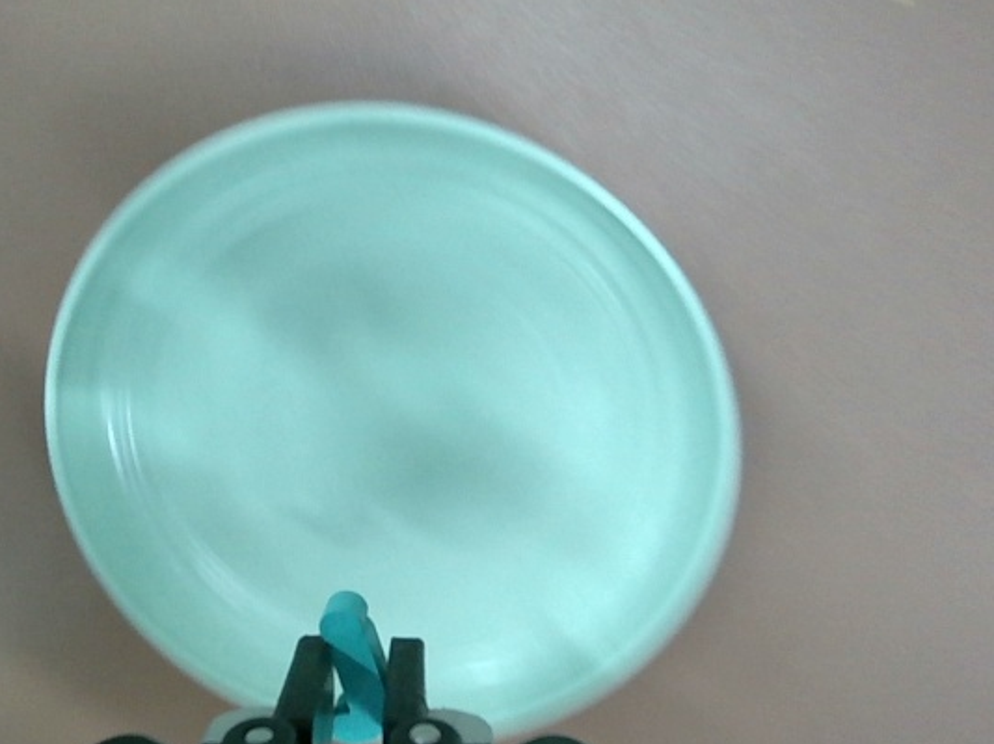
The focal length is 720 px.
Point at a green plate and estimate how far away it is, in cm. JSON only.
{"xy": [375, 356], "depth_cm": 21.8}
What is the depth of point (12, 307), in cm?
22.9
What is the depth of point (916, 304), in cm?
20.1
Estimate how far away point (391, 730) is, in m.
0.12
